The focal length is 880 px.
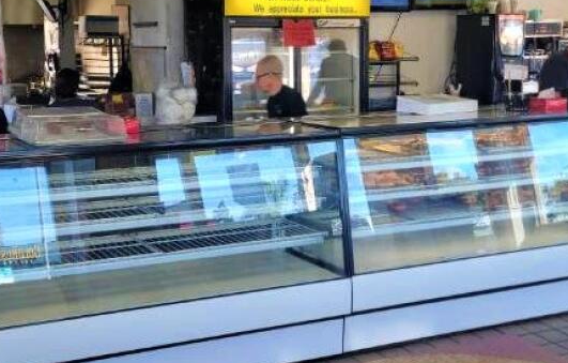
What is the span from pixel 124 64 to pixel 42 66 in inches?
218

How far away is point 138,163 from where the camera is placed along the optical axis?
452 cm

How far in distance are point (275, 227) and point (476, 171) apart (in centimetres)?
140

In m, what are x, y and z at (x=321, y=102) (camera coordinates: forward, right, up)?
(8.70, 0.37, 0.79)

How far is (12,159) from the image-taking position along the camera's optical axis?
4055 millimetres

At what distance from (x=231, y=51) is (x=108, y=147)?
3.77 metres

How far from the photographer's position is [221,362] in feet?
15.2

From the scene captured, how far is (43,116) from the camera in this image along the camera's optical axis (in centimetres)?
465

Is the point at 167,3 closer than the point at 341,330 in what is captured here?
No

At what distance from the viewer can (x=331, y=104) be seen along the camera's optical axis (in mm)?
8718

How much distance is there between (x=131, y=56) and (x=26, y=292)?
561cm

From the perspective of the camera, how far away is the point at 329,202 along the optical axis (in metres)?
4.88

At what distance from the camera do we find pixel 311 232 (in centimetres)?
491

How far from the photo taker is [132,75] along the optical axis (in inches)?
378

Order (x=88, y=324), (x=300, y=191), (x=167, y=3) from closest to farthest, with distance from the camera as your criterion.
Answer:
(x=88, y=324), (x=300, y=191), (x=167, y=3)

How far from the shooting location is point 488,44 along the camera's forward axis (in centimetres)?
912

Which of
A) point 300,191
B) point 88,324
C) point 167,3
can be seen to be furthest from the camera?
point 167,3

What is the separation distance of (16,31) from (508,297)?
38.1 ft

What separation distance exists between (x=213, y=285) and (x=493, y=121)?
2.00 m

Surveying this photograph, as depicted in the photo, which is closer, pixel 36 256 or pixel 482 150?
pixel 36 256

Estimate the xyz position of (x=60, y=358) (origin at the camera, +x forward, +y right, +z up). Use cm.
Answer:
(416, -104, -82)

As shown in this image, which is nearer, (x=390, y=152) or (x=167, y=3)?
(x=390, y=152)

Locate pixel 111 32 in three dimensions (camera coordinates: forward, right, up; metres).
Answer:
(10.88, -2.15, 1.86)
